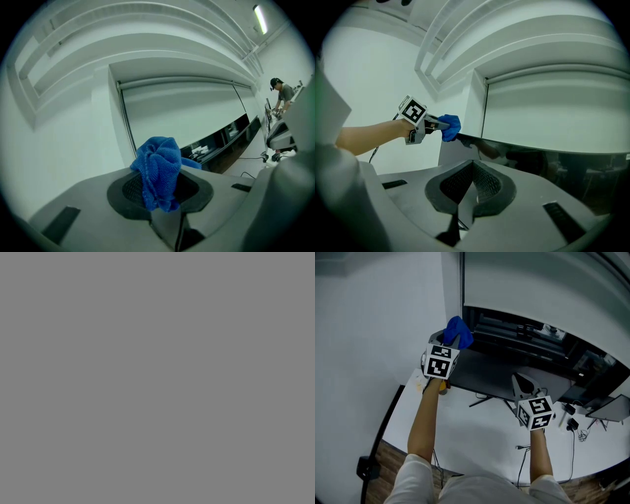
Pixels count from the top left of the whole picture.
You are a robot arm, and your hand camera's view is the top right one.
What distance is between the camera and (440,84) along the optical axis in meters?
1.184

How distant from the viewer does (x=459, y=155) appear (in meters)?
0.243

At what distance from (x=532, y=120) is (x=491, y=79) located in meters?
0.526

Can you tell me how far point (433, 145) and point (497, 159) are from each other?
1.099 m

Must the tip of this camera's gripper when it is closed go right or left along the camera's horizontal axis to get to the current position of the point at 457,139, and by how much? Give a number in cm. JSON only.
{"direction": "left", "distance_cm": 4.7}

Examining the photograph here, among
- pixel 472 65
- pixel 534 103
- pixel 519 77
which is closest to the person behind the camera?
pixel 534 103

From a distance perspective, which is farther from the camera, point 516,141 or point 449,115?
point 516,141

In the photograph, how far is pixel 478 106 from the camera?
2.148ft

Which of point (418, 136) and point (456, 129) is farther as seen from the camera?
point (456, 129)

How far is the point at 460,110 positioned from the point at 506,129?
37.7 centimetres

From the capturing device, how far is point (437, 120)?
271 mm

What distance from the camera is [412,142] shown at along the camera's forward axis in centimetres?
22.7

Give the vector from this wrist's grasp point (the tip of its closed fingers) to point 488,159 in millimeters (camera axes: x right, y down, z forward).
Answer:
(44, 30, 60)

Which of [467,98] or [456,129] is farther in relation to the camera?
[467,98]

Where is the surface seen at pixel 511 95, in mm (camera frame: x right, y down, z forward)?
(307, -230, 535)

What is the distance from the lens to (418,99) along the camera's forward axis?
0.948 metres

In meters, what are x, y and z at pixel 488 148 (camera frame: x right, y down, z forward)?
(0.037, 0.058, 0.174)

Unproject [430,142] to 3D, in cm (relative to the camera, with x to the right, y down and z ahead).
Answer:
(-62.4, 27.6, 101.2)

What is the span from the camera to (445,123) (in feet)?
0.958

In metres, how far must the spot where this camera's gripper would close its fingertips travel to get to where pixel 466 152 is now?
0.120

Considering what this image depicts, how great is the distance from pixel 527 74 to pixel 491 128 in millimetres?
540

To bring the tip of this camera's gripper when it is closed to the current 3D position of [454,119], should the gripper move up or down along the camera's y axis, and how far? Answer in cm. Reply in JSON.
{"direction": "up", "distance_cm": 7.5}

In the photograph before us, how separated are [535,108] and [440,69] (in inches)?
57.41

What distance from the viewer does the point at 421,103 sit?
986 mm

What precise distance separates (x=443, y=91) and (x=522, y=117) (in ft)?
3.567

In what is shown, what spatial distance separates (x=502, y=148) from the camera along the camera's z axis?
15.0 cm

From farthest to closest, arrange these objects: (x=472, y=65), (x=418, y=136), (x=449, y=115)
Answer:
(x=472, y=65), (x=449, y=115), (x=418, y=136)
